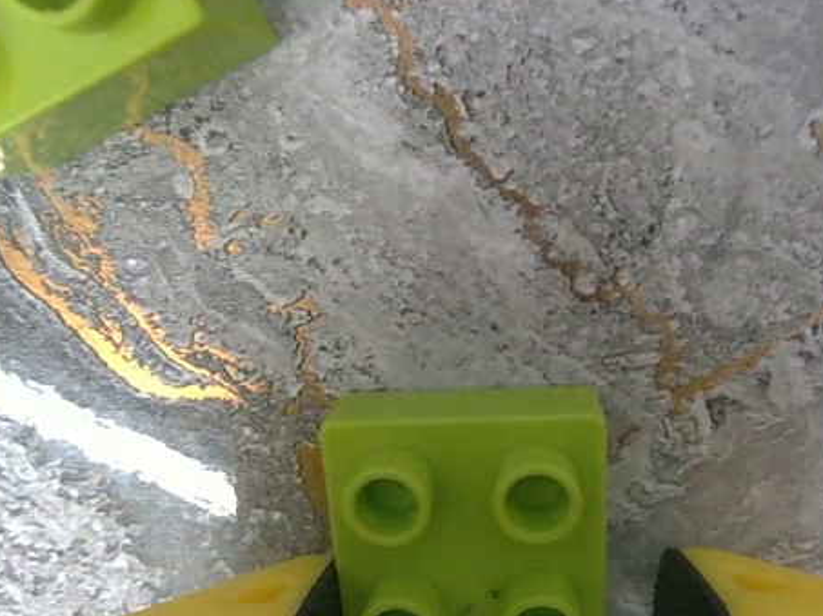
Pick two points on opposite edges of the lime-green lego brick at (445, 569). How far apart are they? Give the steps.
Real size ≈ 3.1 cm
Edges: (339, 571), (606, 567)
Apparent size = √((606 - 339)² + (571 - 567)²) = 267 px
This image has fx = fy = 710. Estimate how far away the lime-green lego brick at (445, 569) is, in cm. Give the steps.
Distance from the camera = focal length × real size / apparent size = 710 × 3.1 / 267 = 8.2 cm
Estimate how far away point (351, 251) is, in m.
0.08
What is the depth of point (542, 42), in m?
0.08
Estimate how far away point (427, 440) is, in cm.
7.8
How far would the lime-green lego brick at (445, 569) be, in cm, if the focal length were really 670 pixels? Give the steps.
Distance from the camera = focal length × real size / apparent size = 670 × 3.1 / 267 = 7.8 cm
